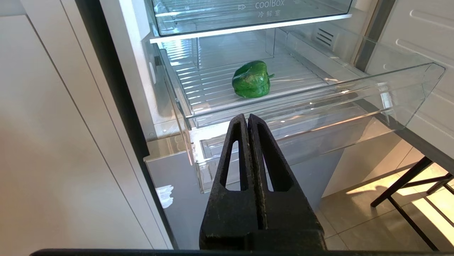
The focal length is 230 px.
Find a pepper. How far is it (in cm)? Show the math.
Pixel: (251, 79)
Edges: (233, 88), (268, 74)
Apparent size = √((268 − 233)² + (88 − 74)²) = 38 px
Physical size ≈ 8.6 cm
Distance = focal length × physical size / apparent size = 230 × 8.6 / 38 = 52.1 cm
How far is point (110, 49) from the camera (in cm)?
41.4
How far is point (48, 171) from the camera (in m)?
0.49
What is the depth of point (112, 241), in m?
0.72
